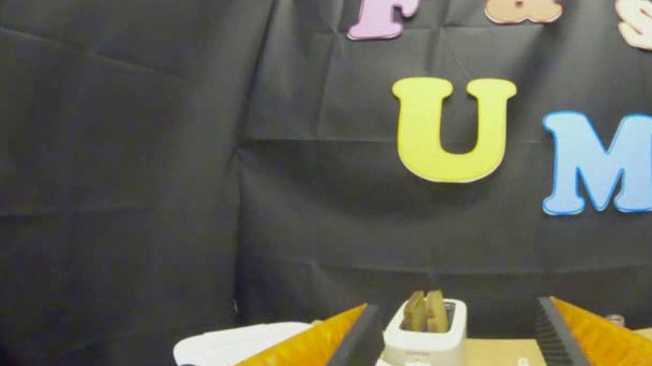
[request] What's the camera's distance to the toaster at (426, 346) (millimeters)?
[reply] 505 mm from the camera.
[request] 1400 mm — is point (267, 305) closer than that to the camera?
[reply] yes
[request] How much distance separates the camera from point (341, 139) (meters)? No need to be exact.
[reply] Roughly 1.06 m from the viewpoint.
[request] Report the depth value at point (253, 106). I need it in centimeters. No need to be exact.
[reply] Its depth is about 123 cm.
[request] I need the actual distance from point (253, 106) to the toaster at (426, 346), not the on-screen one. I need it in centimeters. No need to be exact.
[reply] Roughly 104 cm.
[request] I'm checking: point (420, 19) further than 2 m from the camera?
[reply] no
